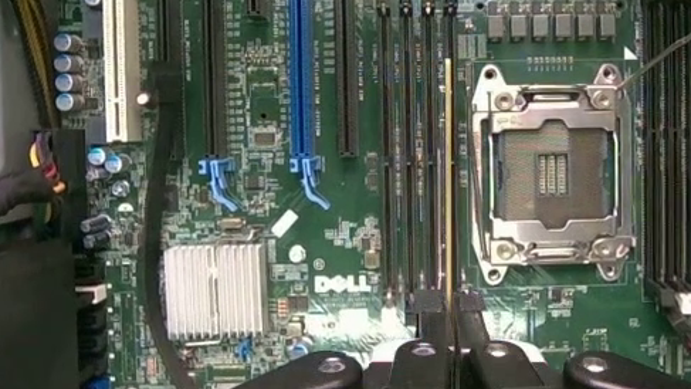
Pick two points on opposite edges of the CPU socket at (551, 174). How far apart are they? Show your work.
Physical size: about 8.3 cm
Opposite edges: (548, 85), (554, 262)
Apparent size = sqrt((554 - 548)^2 + (262 - 85)^2) = 177 px
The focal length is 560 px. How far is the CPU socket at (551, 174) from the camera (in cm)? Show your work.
Depth = focal length * physical size / apparent size = 560 * 8.3 / 177 = 26.3 cm
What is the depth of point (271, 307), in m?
0.264
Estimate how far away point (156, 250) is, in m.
0.260
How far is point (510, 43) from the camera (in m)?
0.263
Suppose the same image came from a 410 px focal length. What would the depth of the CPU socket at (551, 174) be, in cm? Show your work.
Depth = focal length * physical size / apparent size = 410 * 8.3 / 177 = 19.2 cm
